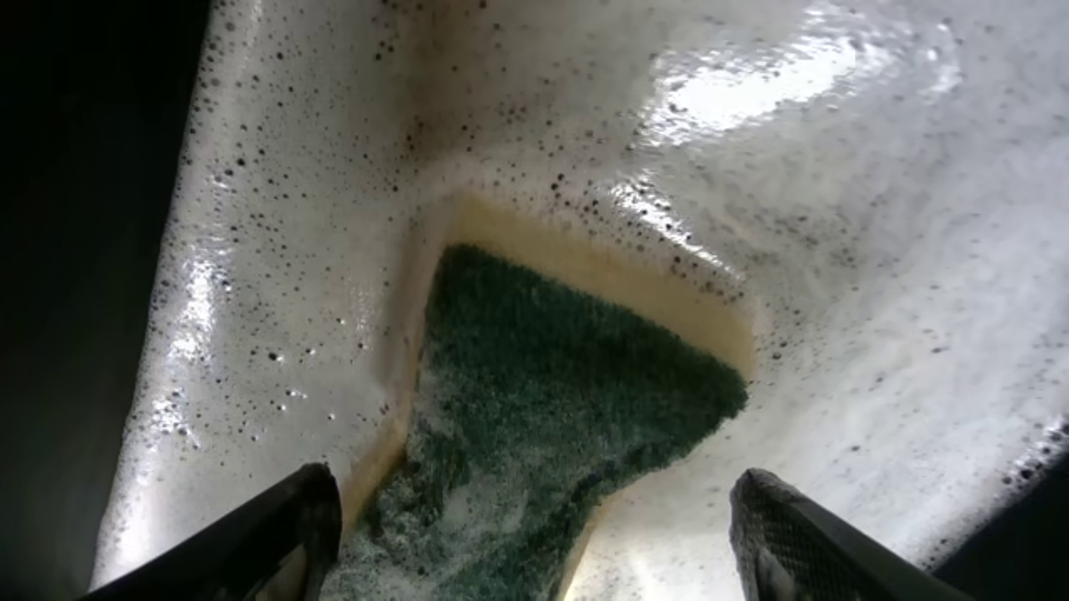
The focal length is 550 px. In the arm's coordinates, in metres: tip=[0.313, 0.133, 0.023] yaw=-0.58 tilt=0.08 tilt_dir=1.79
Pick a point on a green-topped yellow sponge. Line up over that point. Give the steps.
Green-topped yellow sponge: at (568, 401)
Spot straight below the gripper: (533, 462)
Offset right in the image ~ 0.007 m
Offset up in the image ~ 0.012 m
Image right, in the arm's axes = (cos(yaw), sin(yaw)) = (cos(-0.58), sin(-0.58)) = (0.836, -0.548)
Image up, in the arm's axes = (-sin(yaw), cos(yaw)) = (0.548, 0.836)
Move = offset right * image right + offset up * image up = 0.007 * (0.836, -0.548) + 0.012 * (0.548, 0.836) = (0.012, 0.006) m
New position = tip + move = (0.313, 0.133) + (0.012, 0.006) = (0.325, 0.139) m
Distance to move = sqrt(0.012**2 + 0.006**2) = 0.013 m
Lined up already (within 0.02 m)? 0.013 < 0.02, so yes
